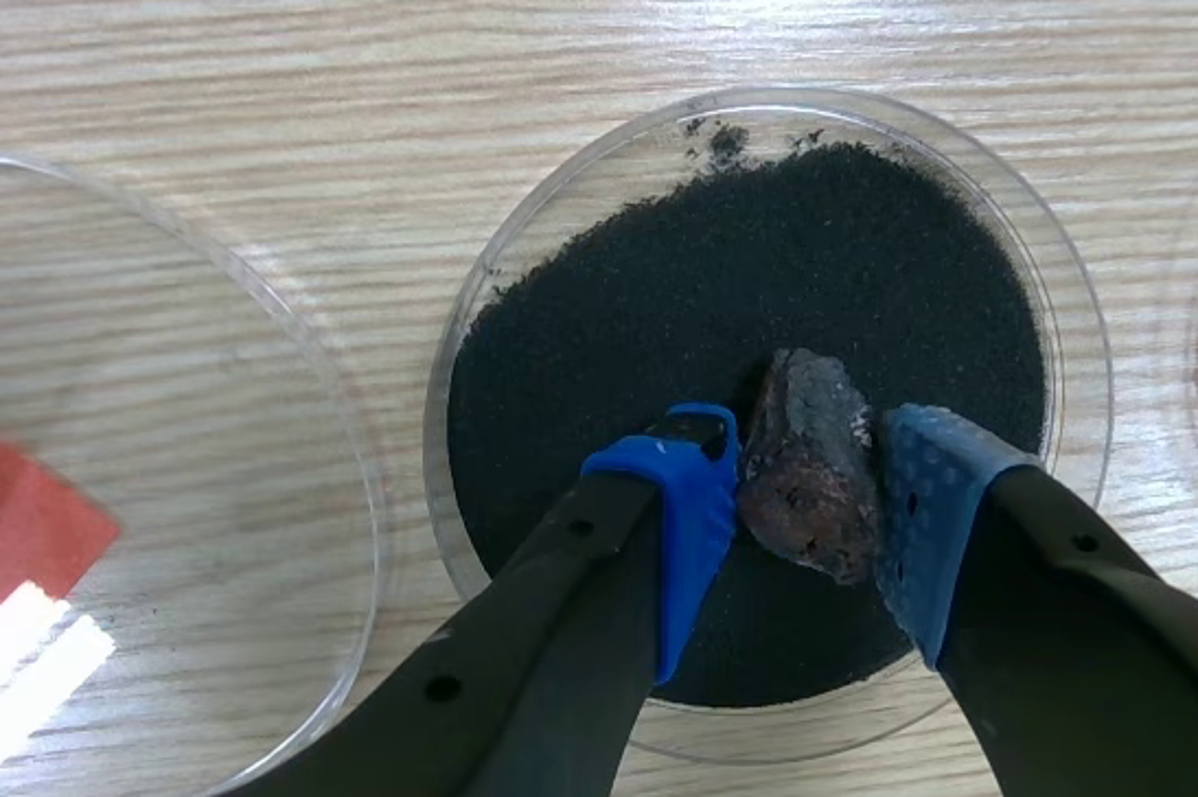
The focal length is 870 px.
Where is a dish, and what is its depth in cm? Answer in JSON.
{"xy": [461, 333], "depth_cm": 11.6}
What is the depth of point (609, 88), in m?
0.112
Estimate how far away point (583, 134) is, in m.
0.113
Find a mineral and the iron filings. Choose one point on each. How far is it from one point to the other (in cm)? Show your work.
Mineral: at (813, 482), depth ≈ 13.9 cm
Iron filings: at (658, 312), depth ≈ 11.9 cm
Difference in the image plane ≈ 3.4 cm
Depth difference = 13.9 - 11.9 = 2.0 cm
Total distance = sqrt(difference in the image plane^2 + depth difference^2) = sqrt(3.4^2 + 2.0^2) = 3.9 cm
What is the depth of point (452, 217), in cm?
11.3
